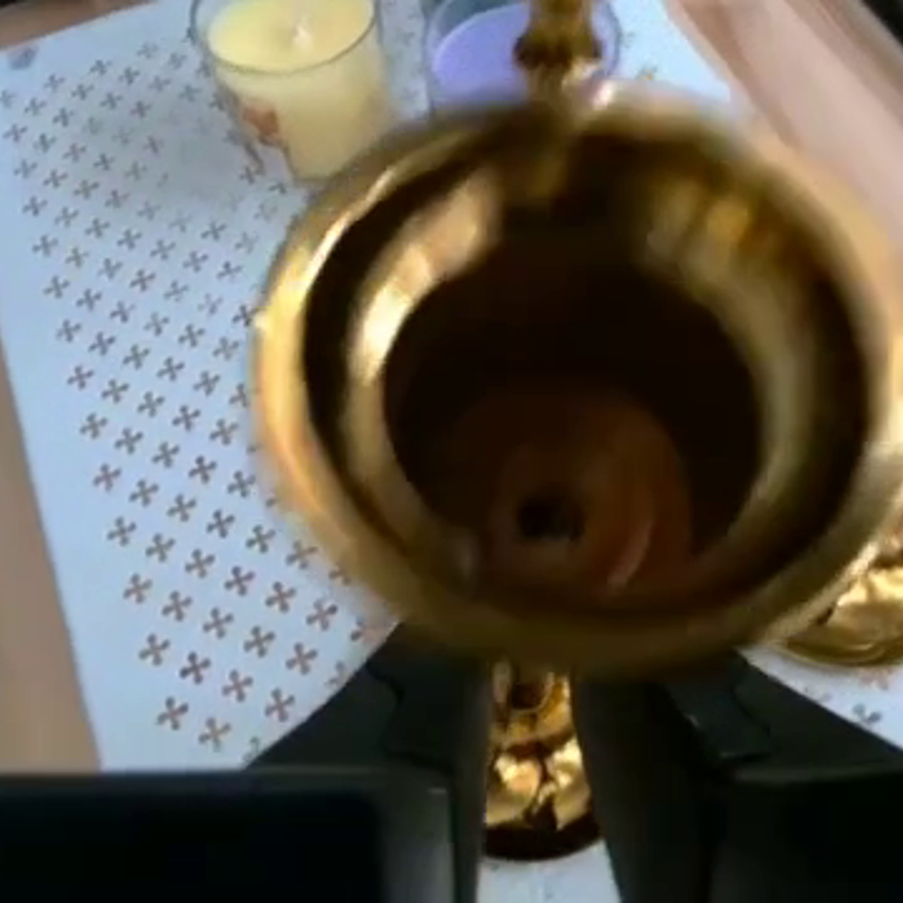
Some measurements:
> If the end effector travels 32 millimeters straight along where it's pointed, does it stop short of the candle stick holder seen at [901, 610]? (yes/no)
Yes.
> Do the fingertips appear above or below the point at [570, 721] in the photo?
Above.
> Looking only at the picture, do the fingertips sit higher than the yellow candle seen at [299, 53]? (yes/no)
No.
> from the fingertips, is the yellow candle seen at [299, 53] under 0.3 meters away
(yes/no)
Yes.
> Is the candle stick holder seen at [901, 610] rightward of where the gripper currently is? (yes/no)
Yes.
